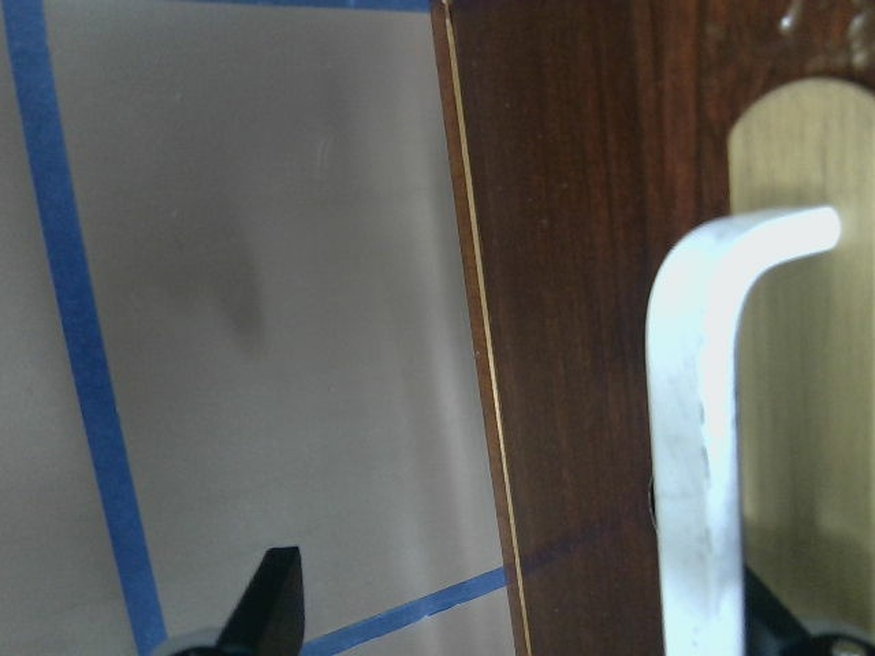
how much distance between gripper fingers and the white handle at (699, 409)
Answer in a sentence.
The Euclidean distance from the gripper fingertips to the white handle at (699, 409) is 7.2 centimeters.
